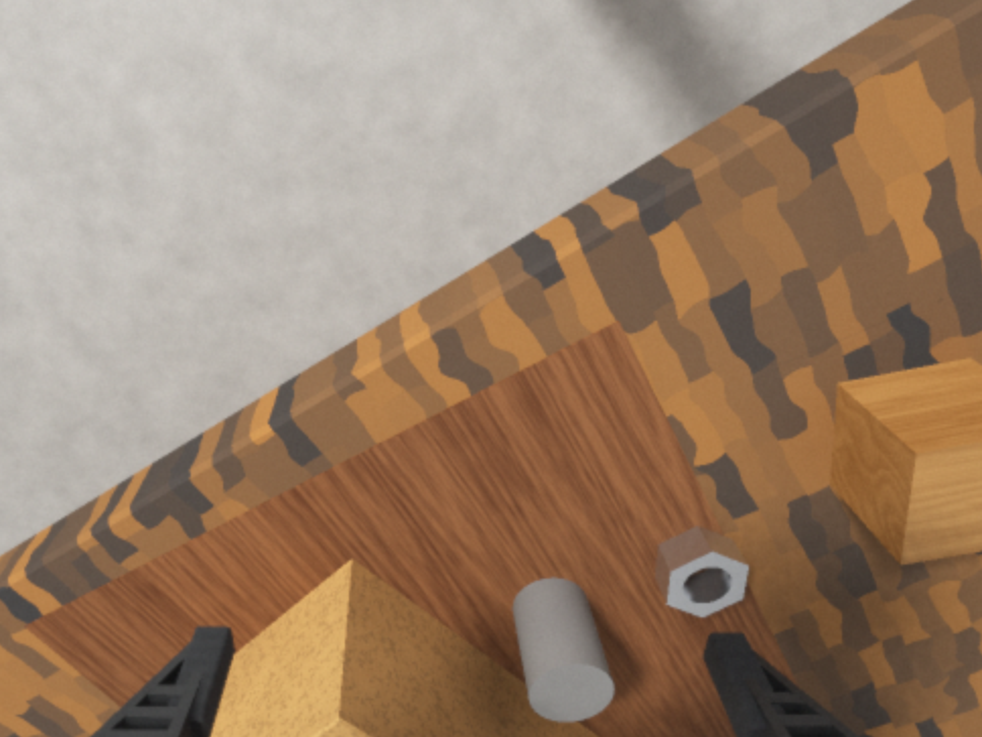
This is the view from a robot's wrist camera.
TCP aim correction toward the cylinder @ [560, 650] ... 0.036 m right, 0.075 m down
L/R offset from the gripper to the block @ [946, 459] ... 0.128 m right
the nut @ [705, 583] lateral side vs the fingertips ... Right
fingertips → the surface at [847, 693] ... 0.238 m
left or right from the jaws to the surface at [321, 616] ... Left
